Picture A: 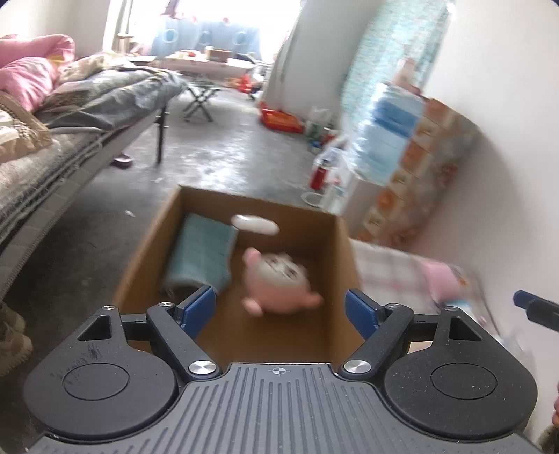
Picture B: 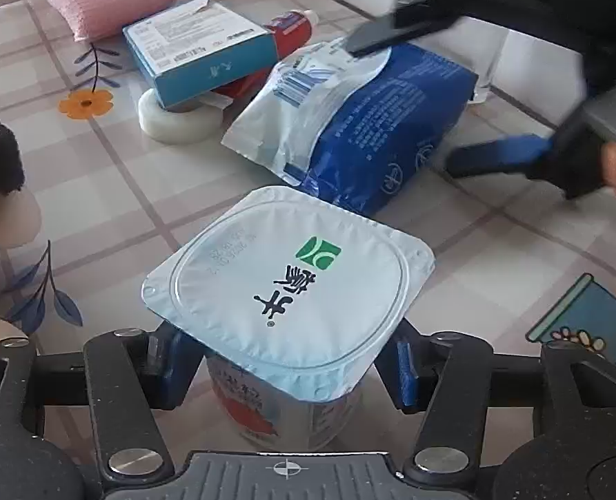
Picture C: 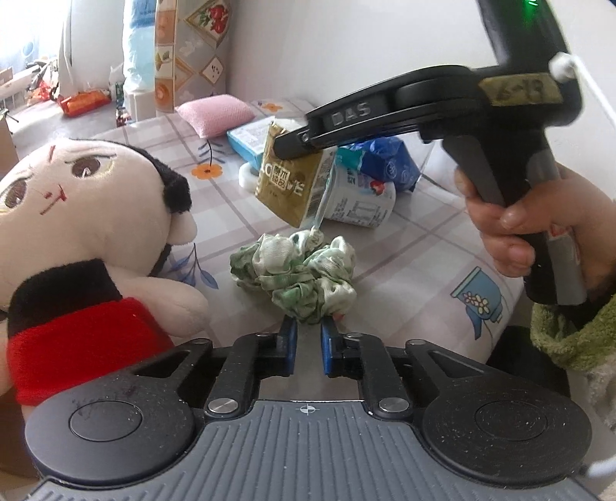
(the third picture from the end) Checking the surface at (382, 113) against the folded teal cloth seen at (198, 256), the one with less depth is the folded teal cloth seen at (198, 256).
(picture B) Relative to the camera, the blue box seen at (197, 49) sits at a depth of 26 cm.
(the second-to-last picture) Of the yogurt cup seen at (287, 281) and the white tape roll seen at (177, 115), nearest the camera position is the yogurt cup.
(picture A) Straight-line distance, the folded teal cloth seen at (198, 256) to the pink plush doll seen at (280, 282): 12 cm.
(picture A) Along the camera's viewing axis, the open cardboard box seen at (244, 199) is 42 cm out.
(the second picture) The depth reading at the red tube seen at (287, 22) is 33 cm.
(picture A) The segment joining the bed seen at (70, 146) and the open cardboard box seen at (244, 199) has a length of 47 cm.
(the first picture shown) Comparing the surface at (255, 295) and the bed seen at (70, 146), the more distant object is the bed seen at (70, 146).
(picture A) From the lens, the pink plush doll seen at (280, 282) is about 37 cm away.
